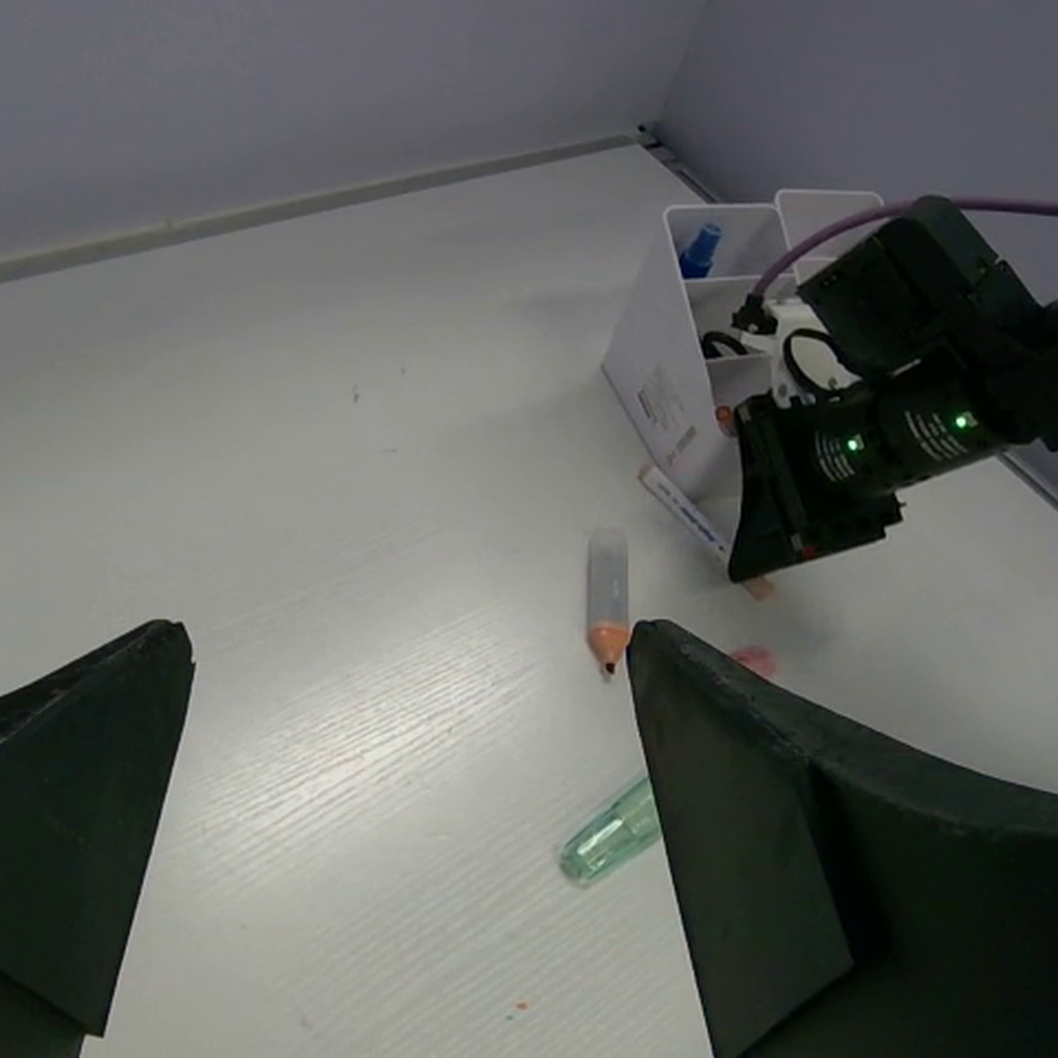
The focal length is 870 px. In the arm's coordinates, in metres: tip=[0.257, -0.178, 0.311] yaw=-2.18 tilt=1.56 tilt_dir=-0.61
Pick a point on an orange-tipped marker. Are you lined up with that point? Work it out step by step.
Orange-tipped marker: pixel (607, 563)
Going straight down, the gripper lands at: (300, 989)
Error right in the picture ≈ 0.169 m
Error up in the picture ≈ 0.250 m
Picture right, in the arm's axes = (cos(yaw), sin(yaw)) = (cos(-2.18), sin(-2.18)) = (-0.572, -0.820)
Picture up, in the arm's axes = (-sin(yaw), cos(yaw)) = (0.820, -0.572)
Move = error right × picture right + error up × picture up = 0.169 × (-0.572, -0.820) + 0.250 × (0.820, -0.572) = (0.108, -0.282) m
New position = tip + move = (0.257, -0.178) + (0.108, -0.282) = (0.365, -0.460) m
Distance to move = √(0.108² + (-0.282)²) = 0.302 m
Lined up (within 0.02 m)? 0.302 ≥ 0.02, so no
